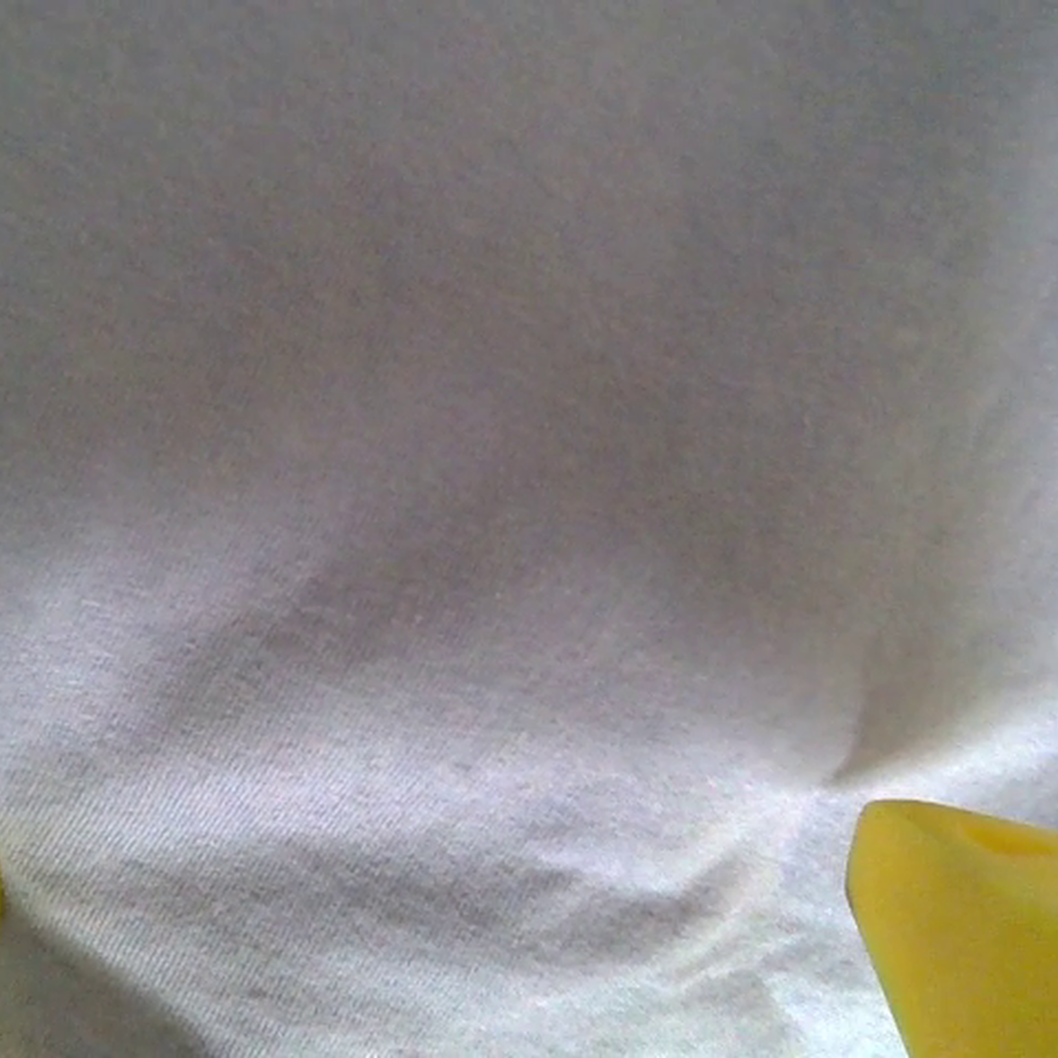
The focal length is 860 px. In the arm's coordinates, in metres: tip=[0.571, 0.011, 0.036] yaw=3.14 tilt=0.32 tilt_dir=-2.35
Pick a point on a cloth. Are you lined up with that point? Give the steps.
Cloth: at (402, 488)
Spot straight below the gripper: (398, 784)
Offset right in the picture ≈ 0.001 m
Offset up in the picture ≈ 0.037 m
Picture right, in the arm's axes = (cos(yaw), sin(yaw)) = (cos(3.14), sin(3.14)) = (-1.000, 0.002)
Picture up, in the arm's axes = (-sin(yaw), cos(yaw)) = (-0.002, -1.000)
Move = offset right × picture right + offset up × picture up = 0.001 × (-1.000, 0.002) + 0.037 × (-0.002, -1.000) = (-0.001, -0.037) m
Goal = tip + move = (0.571, 0.011) + (-0.001, -0.037) = (0.570, -0.026) m
Length of the move = √((-0.001)² + (-0.037)²) = 0.037 m
Lined up (within 0.02 m)? 0.037 ≥ 0.02, so no
